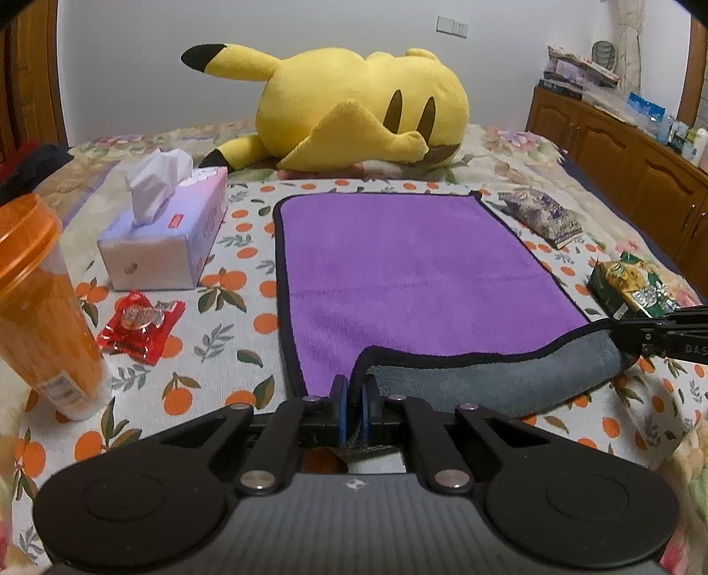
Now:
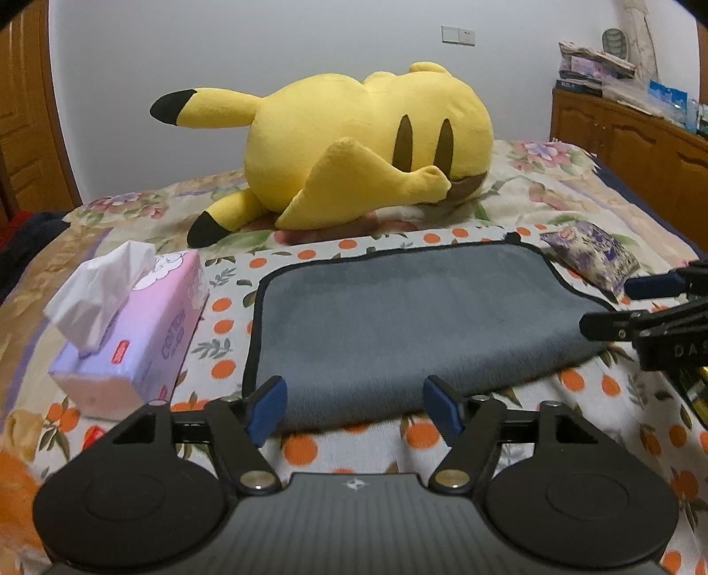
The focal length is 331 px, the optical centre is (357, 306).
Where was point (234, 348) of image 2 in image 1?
[255, 240]
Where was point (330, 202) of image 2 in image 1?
[331, 148]
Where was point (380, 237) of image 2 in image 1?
[368, 181]
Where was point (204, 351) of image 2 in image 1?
[228, 242]
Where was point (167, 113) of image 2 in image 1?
[196, 61]
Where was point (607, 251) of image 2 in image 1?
[553, 211]
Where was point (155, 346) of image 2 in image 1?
[201, 224]
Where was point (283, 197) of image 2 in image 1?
[289, 143]
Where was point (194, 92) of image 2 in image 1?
[223, 46]
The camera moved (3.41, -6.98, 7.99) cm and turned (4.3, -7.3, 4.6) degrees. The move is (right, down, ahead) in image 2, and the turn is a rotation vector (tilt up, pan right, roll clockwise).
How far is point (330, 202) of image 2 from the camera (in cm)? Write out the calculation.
In image 1: (331, 148)
Lens distortion: too large to triangulate
Estimated depth ≈ 37.7 cm
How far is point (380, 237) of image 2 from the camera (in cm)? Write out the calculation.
In image 1: (368, 181)
Lens distortion: too large to triangulate
Estimated depth ≈ 38.7 cm
